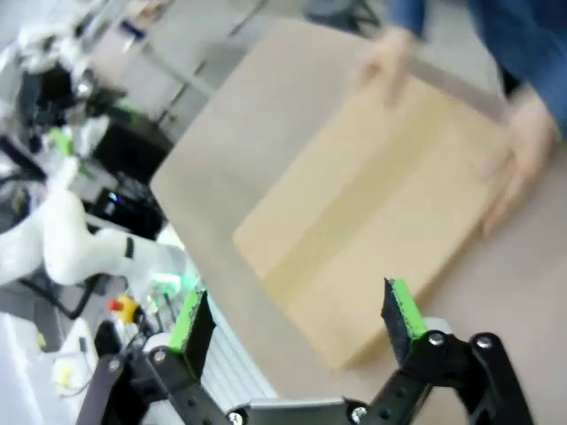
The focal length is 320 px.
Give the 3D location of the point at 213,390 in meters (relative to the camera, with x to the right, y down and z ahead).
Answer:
(-0.166, 0.405, 0.681)

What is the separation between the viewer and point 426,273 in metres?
0.326

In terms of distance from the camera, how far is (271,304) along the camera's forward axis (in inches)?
21.06

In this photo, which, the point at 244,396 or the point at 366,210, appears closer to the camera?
the point at 366,210

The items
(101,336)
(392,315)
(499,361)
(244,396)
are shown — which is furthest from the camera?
(101,336)

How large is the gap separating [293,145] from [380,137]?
0.240m

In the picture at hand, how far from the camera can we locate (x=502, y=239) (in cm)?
37.4

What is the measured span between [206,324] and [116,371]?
5.0cm

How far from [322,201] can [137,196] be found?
206.6cm

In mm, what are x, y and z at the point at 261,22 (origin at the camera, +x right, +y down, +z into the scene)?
(-185, -1625, 2331)

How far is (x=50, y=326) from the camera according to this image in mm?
2566

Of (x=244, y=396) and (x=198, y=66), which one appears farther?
(x=198, y=66)

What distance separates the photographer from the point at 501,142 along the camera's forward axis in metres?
0.320

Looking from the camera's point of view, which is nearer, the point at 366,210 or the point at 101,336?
the point at 366,210

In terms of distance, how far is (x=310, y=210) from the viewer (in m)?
0.427

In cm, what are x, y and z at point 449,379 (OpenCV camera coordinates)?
(5.5, 5.3, 8.8)

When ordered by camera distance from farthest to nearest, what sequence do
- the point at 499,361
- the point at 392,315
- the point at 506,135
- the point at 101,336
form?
the point at 101,336 > the point at 506,135 > the point at 392,315 > the point at 499,361

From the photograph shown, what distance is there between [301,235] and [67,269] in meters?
0.481

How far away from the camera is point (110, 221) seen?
187.6 centimetres

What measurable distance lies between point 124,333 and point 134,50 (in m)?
1.366

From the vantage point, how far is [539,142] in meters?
0.292

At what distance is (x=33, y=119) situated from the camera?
27.0 centimetres

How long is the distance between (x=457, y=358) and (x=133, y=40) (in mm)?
1815
